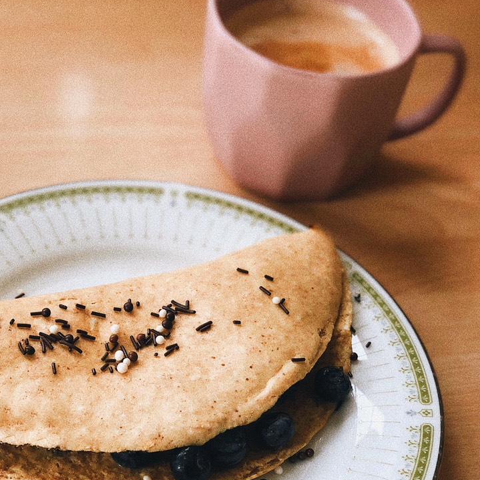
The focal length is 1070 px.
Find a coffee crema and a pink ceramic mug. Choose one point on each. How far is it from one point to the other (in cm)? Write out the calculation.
Coffee crema: at (314, 35), depth ~ 45.7 cm
Pink ceramic mug: at (302, 103), depth ~ 41.8 cm
Offset in the image plane ~ 3.8 cm
Depth offset = 45.7 - 41.8 = 3.9 cm
Straight-line distance = sqrt(offset in the image plane**2 + depth offset**2) = sqrt(3.8**2 + 3.9**2) = 5.4 cm
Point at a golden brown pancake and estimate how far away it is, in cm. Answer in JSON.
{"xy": [127, 392], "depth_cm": 36.2}
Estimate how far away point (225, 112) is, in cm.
44.3
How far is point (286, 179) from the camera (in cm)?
45.3
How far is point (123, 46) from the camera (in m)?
0.54
